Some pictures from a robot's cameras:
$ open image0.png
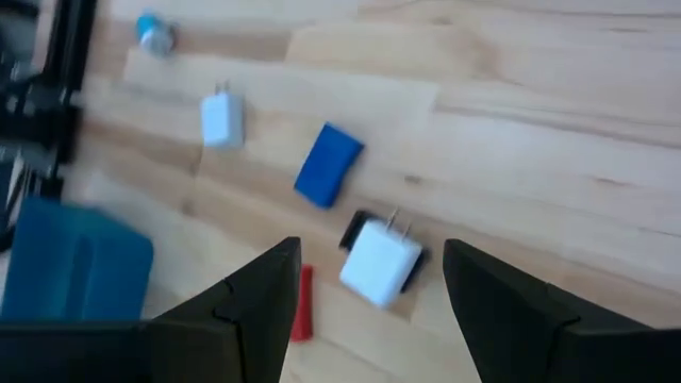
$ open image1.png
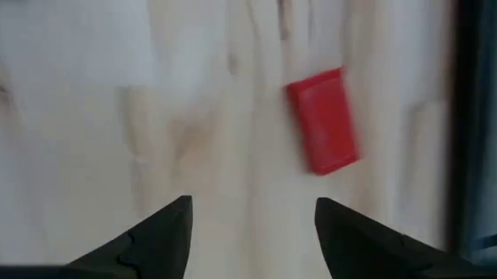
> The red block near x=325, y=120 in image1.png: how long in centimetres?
The longest visible dimension of the red block near x=325, y=120 in image1.png is 6 cm.
